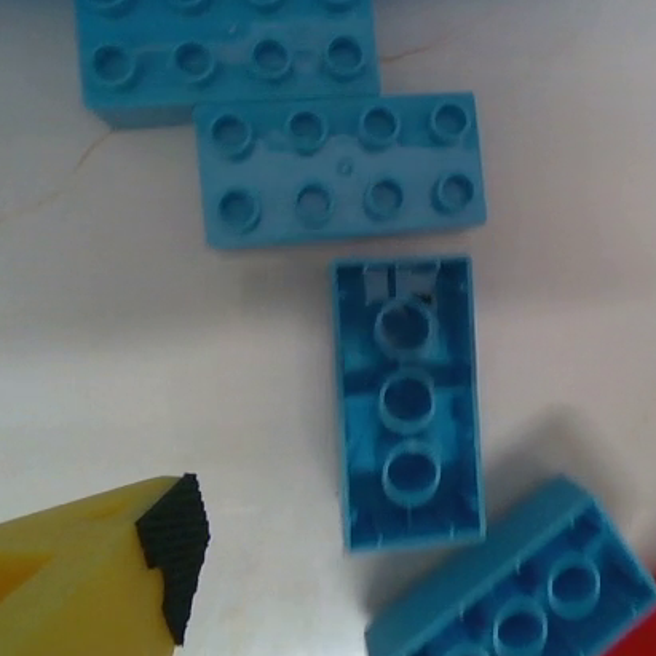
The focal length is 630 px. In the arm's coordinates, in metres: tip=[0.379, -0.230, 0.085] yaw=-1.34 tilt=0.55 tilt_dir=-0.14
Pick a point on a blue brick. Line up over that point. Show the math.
Blue brick: pixel (401, 313)
Spot straight below the gripper: (387, 444)
Error right in the picture ~ 0.004 m
Error up in the picture ~ 0.029 m
Picture right, in the arm's axes = (cos(yaw), sin(yaw)) = (cos(-1.34), sin(-1.34)) = (0.229, -0.973)
Picture up, in the arm's axes = (-sin(yaw), cos(yaw)) = (0.973, 0.229)
Move = error right * picture right + error up * picture up = 0.004 * (0.229, -0.973) + 0.029 * (0.973, 0.229) = (0.029, 0.003) m
Target = tip + move = (0.379, -0.230) + (0.029, 0.003) = (0.408, -0.227) m
Distance to move = sqrt(0.029**2 + 0.003**2) = 0.029 m
Already lined up (within 0.02 m)? 0.029 >= 0.02, so no
